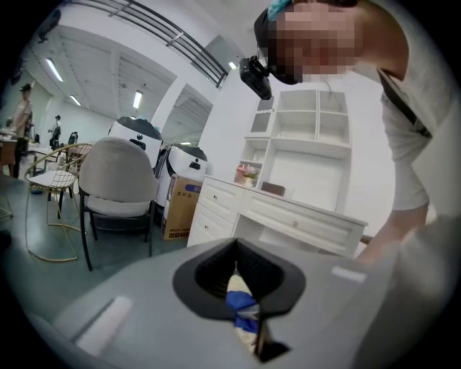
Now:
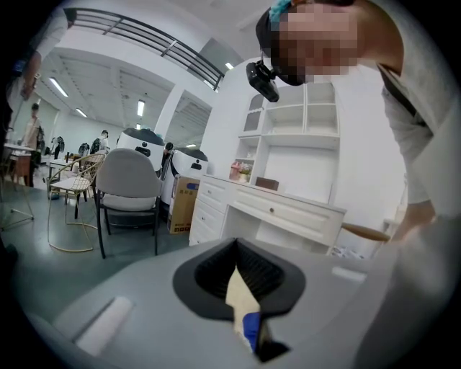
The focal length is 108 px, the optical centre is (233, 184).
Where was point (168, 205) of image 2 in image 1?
[162, 208]
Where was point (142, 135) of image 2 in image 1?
[138, 126]
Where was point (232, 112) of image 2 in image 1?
[235, 112]
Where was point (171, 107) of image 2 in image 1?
[171, 100]
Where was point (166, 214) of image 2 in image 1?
[160, 217]
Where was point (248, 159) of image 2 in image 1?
[254, 162]
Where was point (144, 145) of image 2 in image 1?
[139, 138]
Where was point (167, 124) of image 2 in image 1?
[164, 118]
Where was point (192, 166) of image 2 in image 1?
[190, 166]
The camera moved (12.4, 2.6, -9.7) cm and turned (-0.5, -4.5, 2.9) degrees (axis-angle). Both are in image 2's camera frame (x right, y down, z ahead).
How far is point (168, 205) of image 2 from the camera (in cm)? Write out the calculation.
Same point in image 1: (162, 208)
Lens distortion: too large to triangulate
Depth ≈ 132.5 cm
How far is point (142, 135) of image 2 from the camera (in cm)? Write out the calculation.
Same point in image 1: (138, 126)
Lens distortion: too large to triangulate
Depth ≈ 86.0 cm
